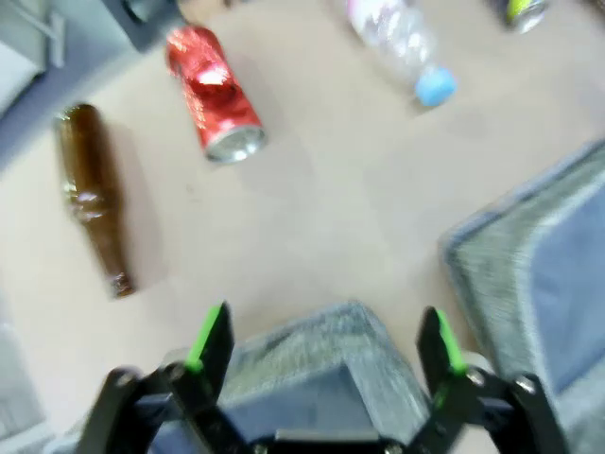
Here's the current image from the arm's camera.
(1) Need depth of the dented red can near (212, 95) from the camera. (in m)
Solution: ~0.250 metres.
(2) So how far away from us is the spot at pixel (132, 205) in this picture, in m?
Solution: ~0.301 metres.
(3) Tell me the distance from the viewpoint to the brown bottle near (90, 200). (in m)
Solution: ~0.270 metres.
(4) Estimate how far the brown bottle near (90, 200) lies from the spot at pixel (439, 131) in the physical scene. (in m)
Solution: ~0.315 metres.
